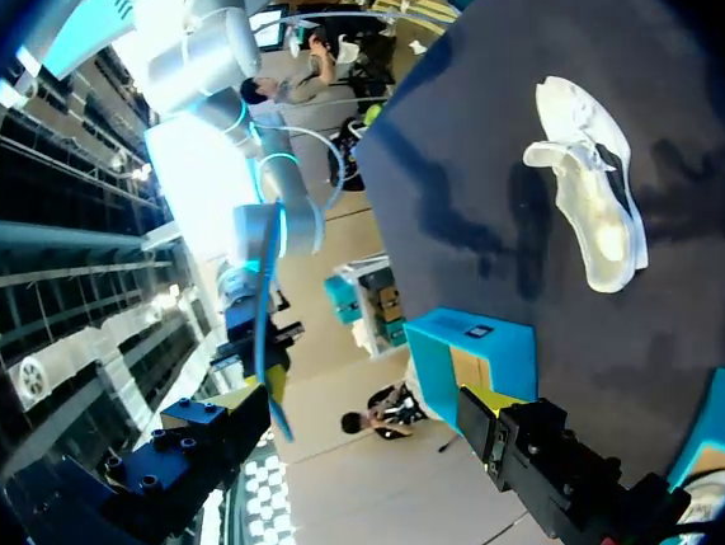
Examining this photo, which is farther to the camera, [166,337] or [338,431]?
[166,337]

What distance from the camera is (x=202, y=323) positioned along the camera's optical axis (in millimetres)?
5537

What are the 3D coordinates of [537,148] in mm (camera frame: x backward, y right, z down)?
(-202, 170, -125)

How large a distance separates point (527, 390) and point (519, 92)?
0.587m

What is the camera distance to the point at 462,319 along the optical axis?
649mm

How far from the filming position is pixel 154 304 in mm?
4292

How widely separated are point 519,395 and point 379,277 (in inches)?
67.32

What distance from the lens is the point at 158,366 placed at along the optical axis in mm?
3800

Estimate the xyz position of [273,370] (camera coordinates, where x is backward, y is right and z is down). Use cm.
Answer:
(-26.1, -9.5, 10.3)

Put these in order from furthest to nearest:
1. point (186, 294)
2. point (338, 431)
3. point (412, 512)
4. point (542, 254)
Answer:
1. point (186, 294)
2. point (338, 431)
3. point (412, 512)
4. point (542, 254)

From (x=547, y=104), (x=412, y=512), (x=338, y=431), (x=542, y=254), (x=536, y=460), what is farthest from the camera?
(x=338, y=431)

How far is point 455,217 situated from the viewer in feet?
2.020

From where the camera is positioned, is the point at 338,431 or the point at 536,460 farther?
the point at 338,431

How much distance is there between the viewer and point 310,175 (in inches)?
83.99

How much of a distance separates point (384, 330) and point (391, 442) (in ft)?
3.390

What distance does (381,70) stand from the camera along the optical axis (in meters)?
1.707

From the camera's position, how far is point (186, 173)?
1.444m

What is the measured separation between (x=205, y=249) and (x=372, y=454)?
222.5 centimetres

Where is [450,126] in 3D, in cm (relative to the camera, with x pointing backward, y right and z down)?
(-50.7, 19.0, -32.4)

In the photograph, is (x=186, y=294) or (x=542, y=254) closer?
(x=542, y=254)

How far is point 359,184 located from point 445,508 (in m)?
2.319

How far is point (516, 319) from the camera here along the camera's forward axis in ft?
1.673

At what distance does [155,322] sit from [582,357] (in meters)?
6.015
